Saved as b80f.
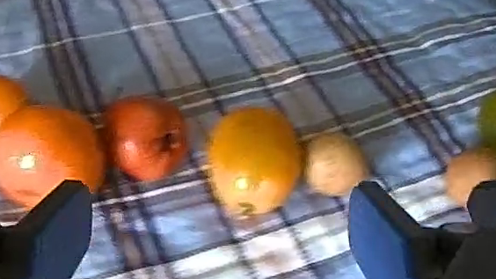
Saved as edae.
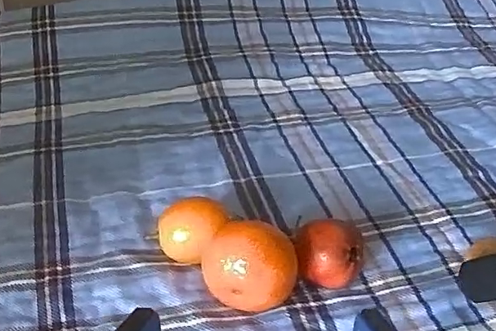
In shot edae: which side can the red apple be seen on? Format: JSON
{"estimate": "right"}
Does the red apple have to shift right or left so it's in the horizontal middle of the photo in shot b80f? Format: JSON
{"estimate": "right"}
